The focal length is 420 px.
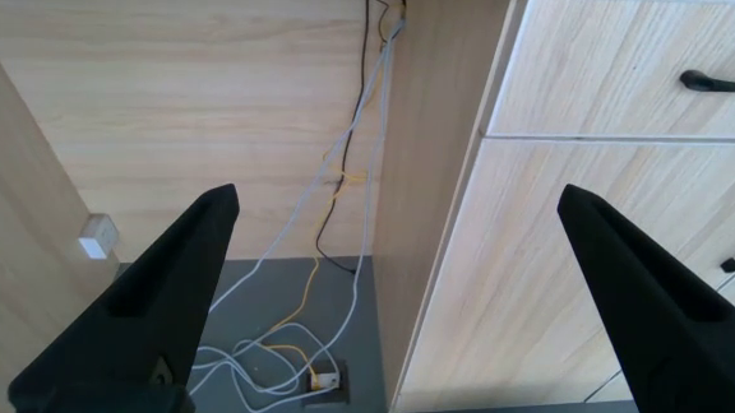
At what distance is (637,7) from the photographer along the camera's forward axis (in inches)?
12.56

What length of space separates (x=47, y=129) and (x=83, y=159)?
9.6 centimetres

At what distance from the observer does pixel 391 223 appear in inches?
35.34

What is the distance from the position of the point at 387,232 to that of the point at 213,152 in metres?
0.456

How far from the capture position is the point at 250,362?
110.3 centimetres

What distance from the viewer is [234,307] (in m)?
1.195

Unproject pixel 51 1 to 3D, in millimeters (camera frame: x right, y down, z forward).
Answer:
(-566, -368, 782)

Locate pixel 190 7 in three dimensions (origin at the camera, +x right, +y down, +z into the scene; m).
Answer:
(-0.326, -0.368, 0.802)

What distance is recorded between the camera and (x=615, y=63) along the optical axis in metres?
0.350

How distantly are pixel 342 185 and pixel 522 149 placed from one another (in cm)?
73.5

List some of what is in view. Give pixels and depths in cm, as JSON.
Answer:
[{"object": "cabinet doors", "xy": [525, 270], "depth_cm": 55.3}]

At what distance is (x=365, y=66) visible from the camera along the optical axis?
0.883m

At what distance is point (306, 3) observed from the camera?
80.7 centimetres

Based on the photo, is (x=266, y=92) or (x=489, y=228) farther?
(x=266, y=92)

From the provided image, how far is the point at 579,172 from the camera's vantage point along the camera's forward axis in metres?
0.434

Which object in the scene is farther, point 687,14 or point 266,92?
point 266,92

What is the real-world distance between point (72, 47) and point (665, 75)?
38.24 inches

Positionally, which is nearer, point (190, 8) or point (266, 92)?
point (190, 8)
